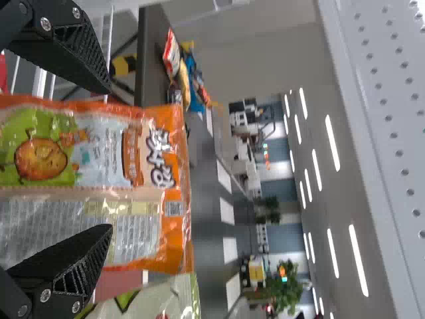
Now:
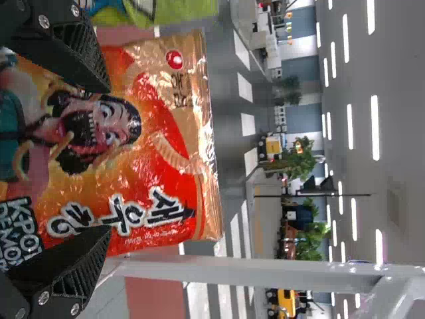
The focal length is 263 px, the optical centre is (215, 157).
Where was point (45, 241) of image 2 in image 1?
out of view
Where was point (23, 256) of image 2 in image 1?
out of view
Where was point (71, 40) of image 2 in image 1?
on the gripper
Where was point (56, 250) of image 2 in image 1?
on the gripper
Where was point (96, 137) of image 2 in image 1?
out of view
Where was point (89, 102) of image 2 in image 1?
out of view
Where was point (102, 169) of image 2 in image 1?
out of view
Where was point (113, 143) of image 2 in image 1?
out of view
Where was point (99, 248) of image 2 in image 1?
on the gripper
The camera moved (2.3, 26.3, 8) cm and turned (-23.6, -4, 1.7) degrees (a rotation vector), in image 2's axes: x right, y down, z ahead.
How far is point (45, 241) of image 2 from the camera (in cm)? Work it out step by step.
Match in image 1: out of view, so can't triangulate
Depth by eye ≈ 16.7 cm
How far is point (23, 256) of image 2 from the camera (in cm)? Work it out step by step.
Match in image 1: out of view, so can't triangulate
Depth by eye ≈ 16.5 cm
